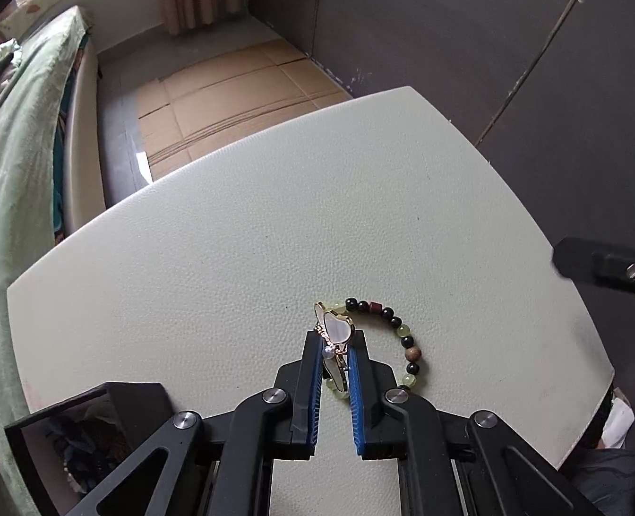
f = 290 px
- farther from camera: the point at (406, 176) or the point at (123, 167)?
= point at (123, 167)
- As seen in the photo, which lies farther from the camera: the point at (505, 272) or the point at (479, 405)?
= point at (505, 272)
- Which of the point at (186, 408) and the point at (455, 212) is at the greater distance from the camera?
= point at (455, 212)
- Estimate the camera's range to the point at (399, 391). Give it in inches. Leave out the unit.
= 3.1
